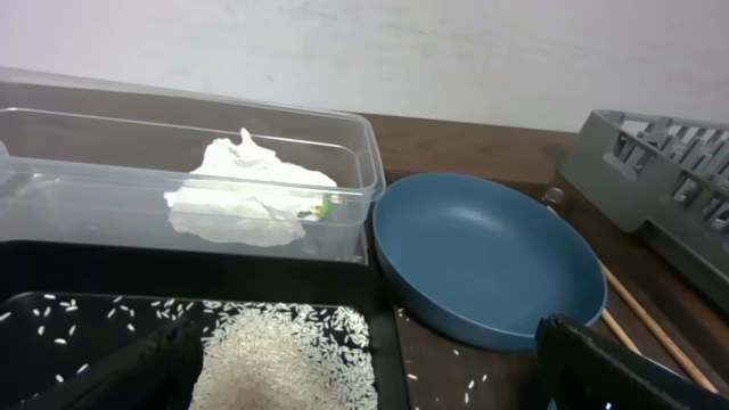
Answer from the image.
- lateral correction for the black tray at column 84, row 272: left
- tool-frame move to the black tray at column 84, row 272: left 19.3 cm, down 7.9 cm, forward 13.3 cm
